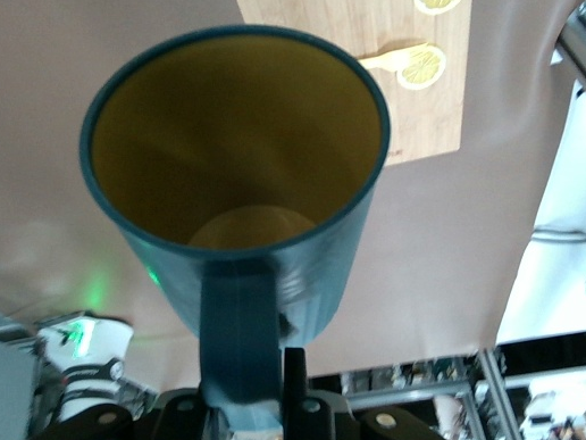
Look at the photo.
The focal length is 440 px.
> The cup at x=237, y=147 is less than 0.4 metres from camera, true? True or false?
true
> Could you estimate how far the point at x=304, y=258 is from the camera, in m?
0.108 metres
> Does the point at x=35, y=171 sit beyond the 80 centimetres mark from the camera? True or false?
false
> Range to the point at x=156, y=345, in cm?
121.7 centimetres
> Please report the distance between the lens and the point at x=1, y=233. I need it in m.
0.746 metres
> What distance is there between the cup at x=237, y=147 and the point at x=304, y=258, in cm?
7.9 centimetres
